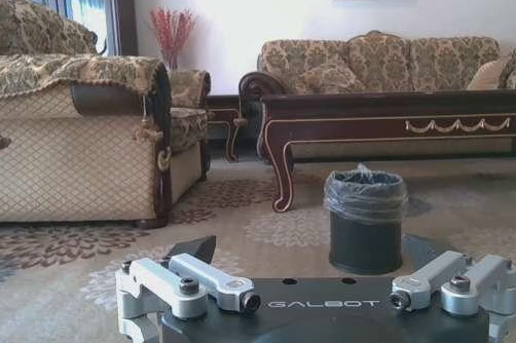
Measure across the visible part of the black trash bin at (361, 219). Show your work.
True size ≈ 20.6 cm
Edge pixels: (330, 219), (401, 219)
Apparent size = 401 − 330 = 71 px
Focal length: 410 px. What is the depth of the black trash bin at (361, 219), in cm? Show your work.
Distance = focal length × true size ÷ apparent size = 410 × 20.6 ÷ 71 = 119.0 cm
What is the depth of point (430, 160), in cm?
291.3
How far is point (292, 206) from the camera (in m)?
1.886
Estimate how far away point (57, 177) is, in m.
1.544
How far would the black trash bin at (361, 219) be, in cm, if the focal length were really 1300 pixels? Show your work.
Distance = focal length × true size ÷ apparent size = 1300 × 20.6 ÷ 71 = 377.2 cm
